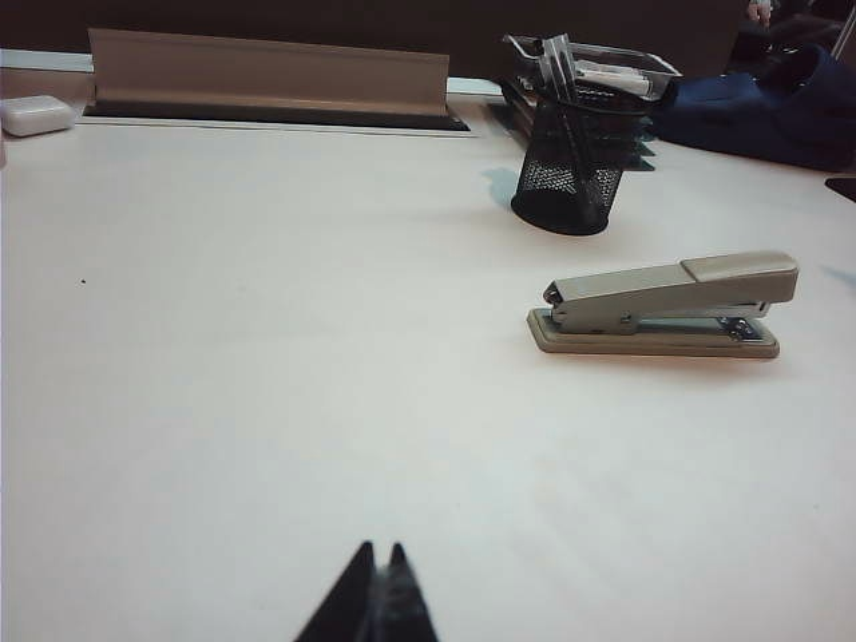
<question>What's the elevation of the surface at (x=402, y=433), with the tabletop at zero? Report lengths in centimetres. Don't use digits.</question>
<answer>zero centimetres</answer>
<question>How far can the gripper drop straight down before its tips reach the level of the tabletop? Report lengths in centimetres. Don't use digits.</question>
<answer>thirteen centimetres</answer>
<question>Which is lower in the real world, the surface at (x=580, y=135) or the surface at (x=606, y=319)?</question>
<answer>the surface at (x=606, y=319)</answer>
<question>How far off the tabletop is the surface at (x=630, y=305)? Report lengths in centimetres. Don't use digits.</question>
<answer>three centimetres</answer>
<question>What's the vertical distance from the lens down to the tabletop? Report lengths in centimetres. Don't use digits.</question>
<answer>twenty-one centimetres</answer>
